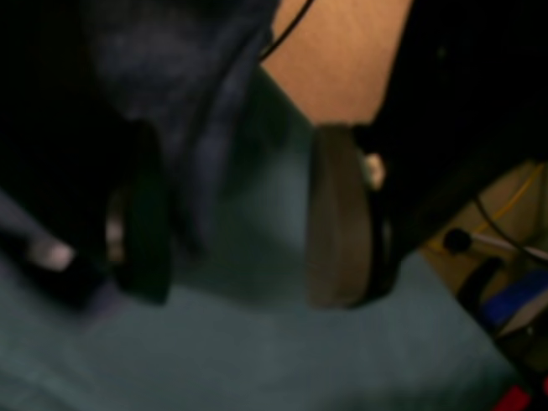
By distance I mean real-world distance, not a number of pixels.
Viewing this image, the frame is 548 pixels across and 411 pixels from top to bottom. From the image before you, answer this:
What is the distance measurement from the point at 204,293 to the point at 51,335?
7.2 centimetres

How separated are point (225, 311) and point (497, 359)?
22.7cm

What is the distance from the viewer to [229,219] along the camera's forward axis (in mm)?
222

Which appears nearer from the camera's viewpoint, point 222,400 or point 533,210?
point 222,400

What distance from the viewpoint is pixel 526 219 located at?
1452 millimetres

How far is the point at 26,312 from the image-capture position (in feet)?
0.605

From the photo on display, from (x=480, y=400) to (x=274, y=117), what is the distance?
0.270 meters

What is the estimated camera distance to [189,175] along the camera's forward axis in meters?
0.199

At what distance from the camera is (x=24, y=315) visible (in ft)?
0.605

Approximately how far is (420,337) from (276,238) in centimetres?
13.4

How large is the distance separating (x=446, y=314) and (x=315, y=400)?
4.24 inches

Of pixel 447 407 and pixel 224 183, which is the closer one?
pixel 224 183

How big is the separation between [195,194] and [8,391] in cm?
11.9

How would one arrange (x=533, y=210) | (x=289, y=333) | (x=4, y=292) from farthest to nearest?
(x=533, y=210) > (x=289, y=333) > (x=4, y=292)

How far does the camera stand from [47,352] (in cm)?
19.1

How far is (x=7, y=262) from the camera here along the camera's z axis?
0.171 m

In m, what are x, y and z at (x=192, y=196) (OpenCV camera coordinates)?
(-0.037, -0.004, 0.202)

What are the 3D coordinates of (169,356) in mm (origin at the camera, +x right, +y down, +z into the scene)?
(-52, 76, 218)

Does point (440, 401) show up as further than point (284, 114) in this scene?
Yes

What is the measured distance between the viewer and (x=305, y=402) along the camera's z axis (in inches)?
10.36

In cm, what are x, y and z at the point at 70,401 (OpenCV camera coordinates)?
(-9.5, 9.1, 19.8)

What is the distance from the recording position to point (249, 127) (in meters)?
0.219

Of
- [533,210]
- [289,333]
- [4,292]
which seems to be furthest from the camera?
[533,210]
